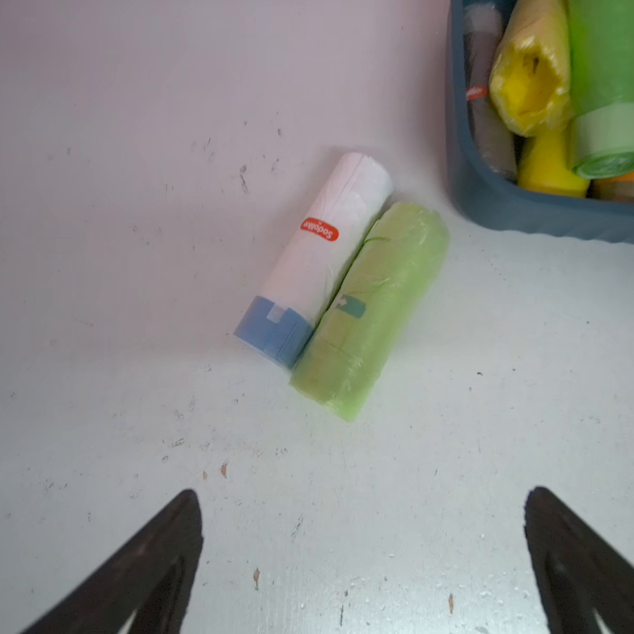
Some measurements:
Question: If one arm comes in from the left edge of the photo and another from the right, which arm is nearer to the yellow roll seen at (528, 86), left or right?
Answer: right

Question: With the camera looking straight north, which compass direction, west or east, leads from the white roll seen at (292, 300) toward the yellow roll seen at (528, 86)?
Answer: east

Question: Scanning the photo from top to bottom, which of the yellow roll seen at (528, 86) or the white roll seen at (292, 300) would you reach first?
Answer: the yellow roll

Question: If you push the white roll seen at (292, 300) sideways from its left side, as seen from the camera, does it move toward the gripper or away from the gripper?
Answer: toward the gripper

